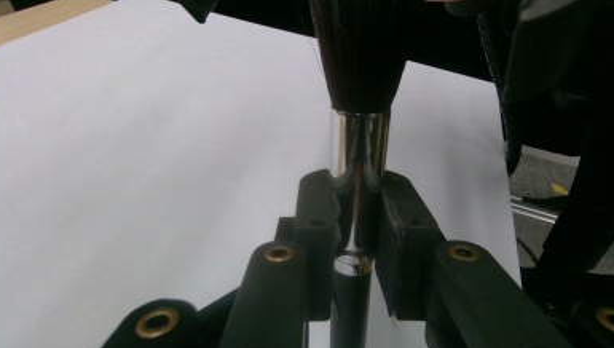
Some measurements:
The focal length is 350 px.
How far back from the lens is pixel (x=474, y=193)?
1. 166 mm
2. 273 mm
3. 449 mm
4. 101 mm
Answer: 2. 273 mm
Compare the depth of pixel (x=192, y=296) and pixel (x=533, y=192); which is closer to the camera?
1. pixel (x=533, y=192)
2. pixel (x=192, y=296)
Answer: 2. pixel (x=192, y=296)
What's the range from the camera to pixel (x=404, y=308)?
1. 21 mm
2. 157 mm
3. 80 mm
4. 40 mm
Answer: 3. 80 mm
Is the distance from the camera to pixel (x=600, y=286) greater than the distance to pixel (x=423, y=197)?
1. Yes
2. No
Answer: 1. Yes
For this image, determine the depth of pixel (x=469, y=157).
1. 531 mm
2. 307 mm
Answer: 2. 307 mm
